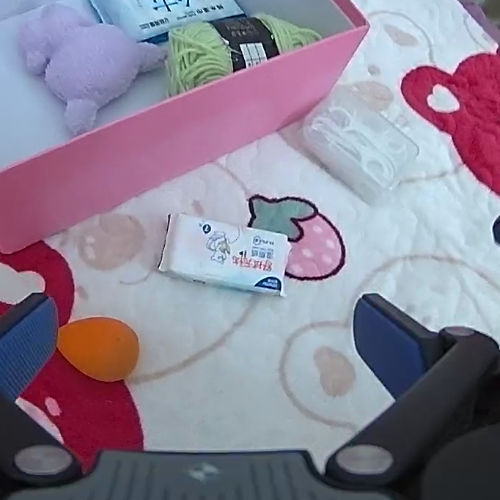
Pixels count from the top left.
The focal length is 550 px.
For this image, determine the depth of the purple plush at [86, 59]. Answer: 39.7 centimetres.
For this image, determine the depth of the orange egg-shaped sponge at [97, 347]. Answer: 31.9 centimetres.
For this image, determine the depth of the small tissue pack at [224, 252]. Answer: 37.1 centimetres.
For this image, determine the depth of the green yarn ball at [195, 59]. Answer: 37.5 centimetres.
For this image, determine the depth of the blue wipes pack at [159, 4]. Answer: 46.1 centimetres.
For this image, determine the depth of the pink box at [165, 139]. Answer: 34.0 centimetres.
